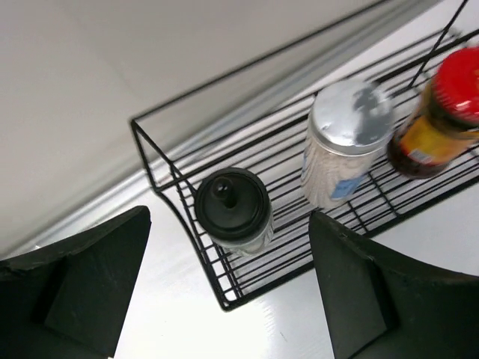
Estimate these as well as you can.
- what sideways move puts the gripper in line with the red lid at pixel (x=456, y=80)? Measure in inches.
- 6.6 in to the right
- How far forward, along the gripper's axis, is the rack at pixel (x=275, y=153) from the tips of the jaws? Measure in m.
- 0.287 m
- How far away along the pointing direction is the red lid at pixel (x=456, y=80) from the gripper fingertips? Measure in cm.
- 11.7 cm
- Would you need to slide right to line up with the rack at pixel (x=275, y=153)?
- Yep
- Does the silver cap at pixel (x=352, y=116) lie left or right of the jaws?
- Right
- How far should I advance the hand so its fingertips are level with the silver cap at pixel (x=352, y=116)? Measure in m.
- 0.084 m
